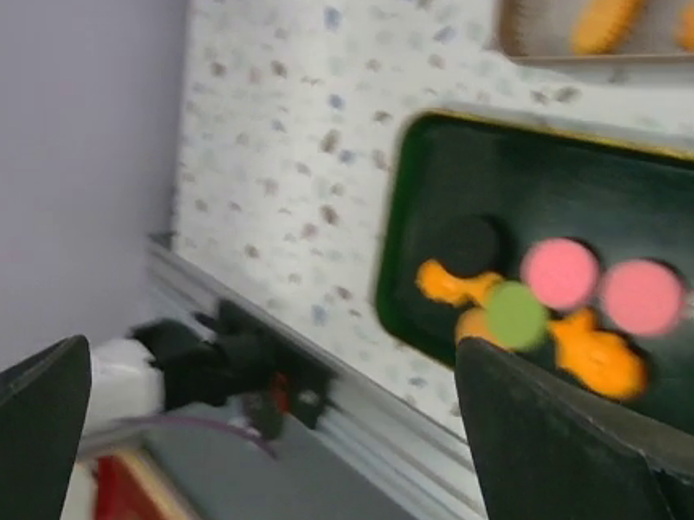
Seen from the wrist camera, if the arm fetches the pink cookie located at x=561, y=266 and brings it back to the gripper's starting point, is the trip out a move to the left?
No.

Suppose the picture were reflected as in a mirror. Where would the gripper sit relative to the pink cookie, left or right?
Right.

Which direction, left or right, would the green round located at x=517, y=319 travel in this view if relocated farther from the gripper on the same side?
Right.

